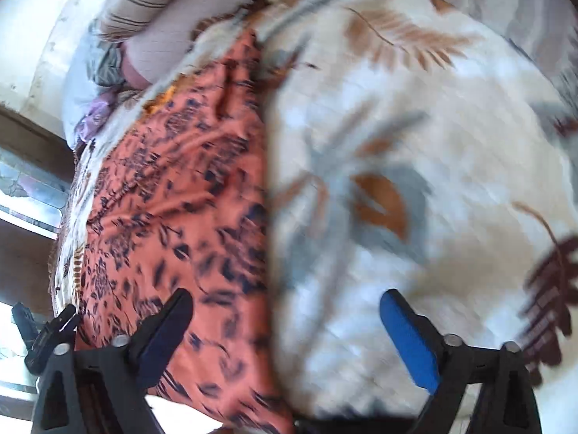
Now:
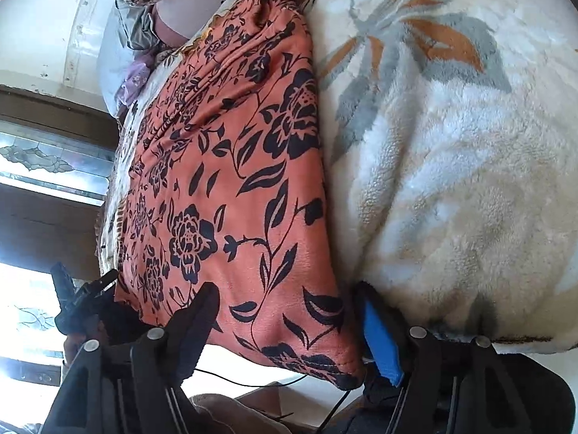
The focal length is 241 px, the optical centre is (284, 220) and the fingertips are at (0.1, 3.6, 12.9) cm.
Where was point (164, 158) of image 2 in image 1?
[125, 235]
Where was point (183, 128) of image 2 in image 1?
[144, 213]
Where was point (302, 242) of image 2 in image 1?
[250, 358]
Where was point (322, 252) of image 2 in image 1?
[264, 368]
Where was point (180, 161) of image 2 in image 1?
[142, 248]
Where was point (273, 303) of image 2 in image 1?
[230, 391]
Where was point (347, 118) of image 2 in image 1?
[289, 267]
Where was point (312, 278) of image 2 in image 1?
[258, 382]
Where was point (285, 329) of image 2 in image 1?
[241, 406]
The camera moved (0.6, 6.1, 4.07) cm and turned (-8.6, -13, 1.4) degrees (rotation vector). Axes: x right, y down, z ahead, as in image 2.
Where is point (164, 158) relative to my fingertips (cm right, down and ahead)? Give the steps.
Match in image 1: (125, 235)
Lens distortion: too large to triangulate
Estimated depth ≈ 27.6 cm
Right of the camera ≈ -15.4 cm
Down from the camera ≈ -8.0 cm
Offset = (right, down, depth) - fingertips = (-15.4, -8.0, 27.6) - (0.1, 3.6, 12.9) = (-15.5, -11.6, 14.7) cm
Between the fingers? no
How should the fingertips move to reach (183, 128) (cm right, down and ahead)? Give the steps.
Match in image 1: (144, 213)
Lens distortion: too large to triangulate
Estimated depth ≈ 24.3 cm
Right of the camera ≈ -11.4 cm
Down from the camera ≈ -10.4 cm
Offset = (right, down, depth) - fingertips = (-11.4, -10.4, 24.3) - (0.1, 3.6, 12.9) = (-11.5, -14.0, 11.4) cm
Between the fingers? no
